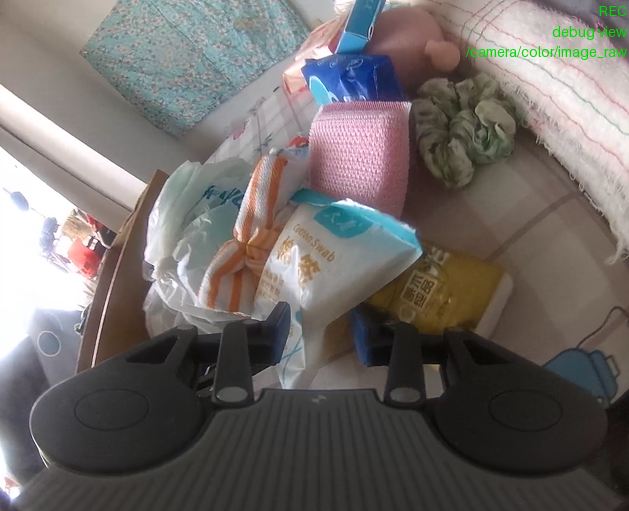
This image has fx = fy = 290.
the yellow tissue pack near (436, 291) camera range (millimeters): 127
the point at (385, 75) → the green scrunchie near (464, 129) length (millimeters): 65
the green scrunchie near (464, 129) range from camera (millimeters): 161
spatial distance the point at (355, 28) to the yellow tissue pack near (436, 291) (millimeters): 204
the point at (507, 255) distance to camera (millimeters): 131
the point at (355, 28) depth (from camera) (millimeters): 186
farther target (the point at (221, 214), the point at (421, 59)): point at (221, 214)
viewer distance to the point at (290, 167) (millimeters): 206
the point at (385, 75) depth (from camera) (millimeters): 174
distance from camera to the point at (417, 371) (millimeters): 66
